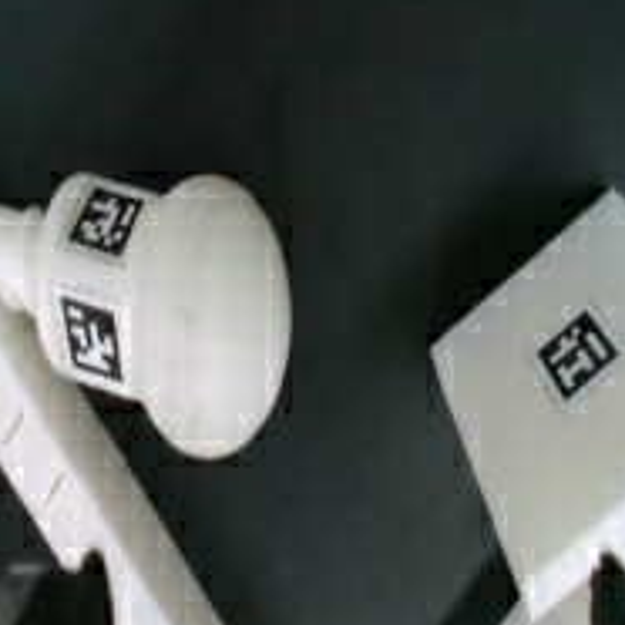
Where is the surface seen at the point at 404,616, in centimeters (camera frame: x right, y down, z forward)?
(4.4, 8.1, 25.0)

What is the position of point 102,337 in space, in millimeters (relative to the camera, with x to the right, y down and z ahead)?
(-75, 5, 192)

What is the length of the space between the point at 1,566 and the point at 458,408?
210 mm

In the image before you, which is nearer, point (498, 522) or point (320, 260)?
point (498, 522)

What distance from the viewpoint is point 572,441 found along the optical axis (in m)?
0.172

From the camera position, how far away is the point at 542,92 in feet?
0.729

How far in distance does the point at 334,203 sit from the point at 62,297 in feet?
0.353

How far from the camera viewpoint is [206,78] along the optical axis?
0.223 metres

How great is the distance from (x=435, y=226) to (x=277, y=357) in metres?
0.080

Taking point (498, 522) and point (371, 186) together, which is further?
point (371, 186)

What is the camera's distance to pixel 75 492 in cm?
21.3

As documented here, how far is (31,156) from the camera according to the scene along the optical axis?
22.7 centimetres

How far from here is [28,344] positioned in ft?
0.710

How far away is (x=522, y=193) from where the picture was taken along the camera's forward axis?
0.746 ft

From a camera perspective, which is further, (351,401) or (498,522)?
(351,401)

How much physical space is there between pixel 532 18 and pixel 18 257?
0.685 ft

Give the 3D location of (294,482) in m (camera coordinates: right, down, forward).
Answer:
(-0.008, 0.044, 0.243)

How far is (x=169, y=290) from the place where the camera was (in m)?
0.178

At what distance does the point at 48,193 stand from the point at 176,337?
0.091m

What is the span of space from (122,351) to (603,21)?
0.668ft

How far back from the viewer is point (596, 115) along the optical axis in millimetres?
223
